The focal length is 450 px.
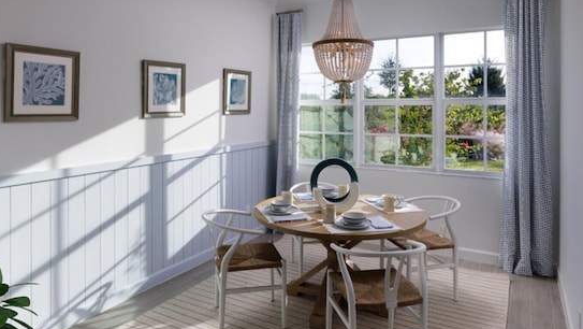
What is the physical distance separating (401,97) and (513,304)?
7.46 feet

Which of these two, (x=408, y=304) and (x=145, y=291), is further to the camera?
(x=145, y=291)

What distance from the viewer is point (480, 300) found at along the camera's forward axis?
348cm

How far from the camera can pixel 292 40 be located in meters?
5.15

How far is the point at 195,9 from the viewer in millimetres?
4097

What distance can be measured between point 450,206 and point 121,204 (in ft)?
9.48

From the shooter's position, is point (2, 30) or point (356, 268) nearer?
point (2, 30)

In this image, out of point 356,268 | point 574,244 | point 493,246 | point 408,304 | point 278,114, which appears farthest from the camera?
point 278,114

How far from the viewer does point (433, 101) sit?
4.56m

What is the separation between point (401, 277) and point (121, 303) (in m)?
2.14

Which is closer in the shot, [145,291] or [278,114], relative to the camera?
[145,291]

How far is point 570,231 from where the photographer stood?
3.13 meters

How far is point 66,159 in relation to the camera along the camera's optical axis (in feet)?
9.77

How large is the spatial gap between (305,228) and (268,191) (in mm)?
2658

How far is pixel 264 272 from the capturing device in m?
4.08

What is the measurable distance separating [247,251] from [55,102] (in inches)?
62.9

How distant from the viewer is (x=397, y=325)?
3.05 meters

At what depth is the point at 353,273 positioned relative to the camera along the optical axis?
8.98 feet

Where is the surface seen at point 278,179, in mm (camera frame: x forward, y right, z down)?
(5234, -150, 169)

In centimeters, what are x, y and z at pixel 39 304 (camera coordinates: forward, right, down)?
(280, -159, 88)

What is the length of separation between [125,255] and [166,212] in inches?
21.1

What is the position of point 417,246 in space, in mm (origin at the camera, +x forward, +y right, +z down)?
(2618, 726, 476)

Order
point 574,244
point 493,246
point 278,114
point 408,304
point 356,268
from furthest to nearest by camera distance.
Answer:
point 278,114 → point 493,246 → point 356,268 → point 574,244 → point 408,304
